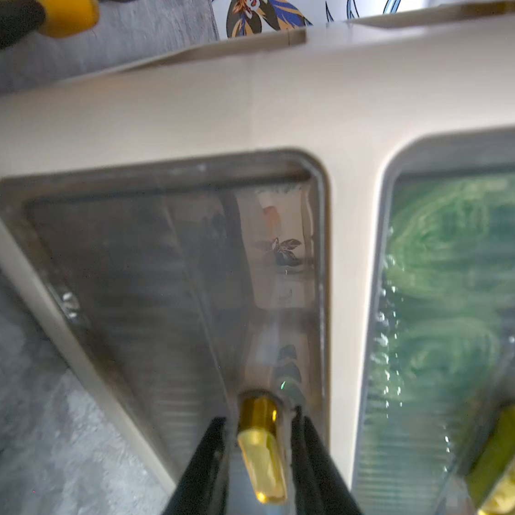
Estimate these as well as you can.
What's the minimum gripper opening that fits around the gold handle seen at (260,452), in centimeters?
1.1 centimeters
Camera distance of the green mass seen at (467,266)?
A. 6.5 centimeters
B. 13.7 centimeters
A
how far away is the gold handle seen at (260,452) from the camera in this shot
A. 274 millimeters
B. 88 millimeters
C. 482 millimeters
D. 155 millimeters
B
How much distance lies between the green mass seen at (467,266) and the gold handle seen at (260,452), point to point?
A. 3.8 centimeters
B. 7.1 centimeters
B
